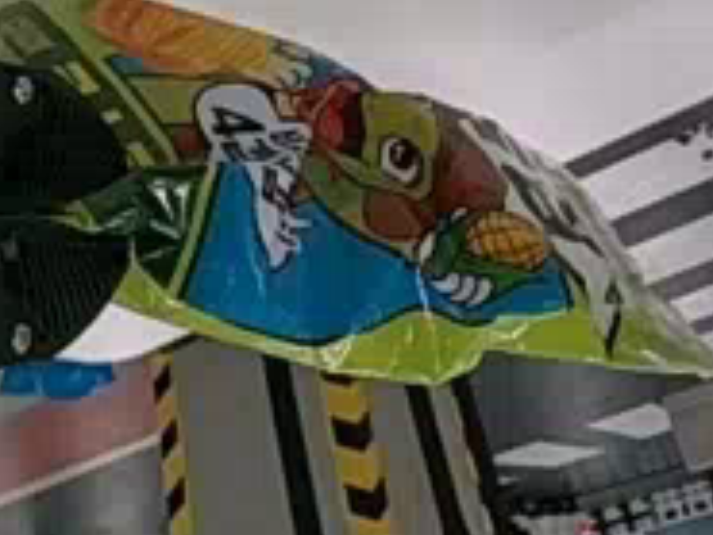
> I'd like the distance from the camera to the spot at pixel (x=113, y=386).
The spot at pixel (x=113, y=386) sits about 3.15 m away.
> how far away is the spot at pixel (x=13, y=486) from the camera in this shot
I'd estimate 4.13 m.
> How far away from the viewer does the spot at pixel (x=495, y=429) sit?
The depth is 5.88 m.
> Report the point-to-point distance between the spot at pixel (x=36, y=394) and the spot at pixel (x=495, y=429).
They're about 3.73 m apart.
> What's the depth of the spot at pixel (x=633, y=436) in this frame?
Estimated at 8.07 m.
> Can you estimate how far the spot at pixel (x=113, y=386) is from the spot at pixel (x=1, y=379)?
Just about 0.53 m.
> Tell me if the spot at pixel (x=1, y=379) is beyond 3.5 m from the camera.
No.
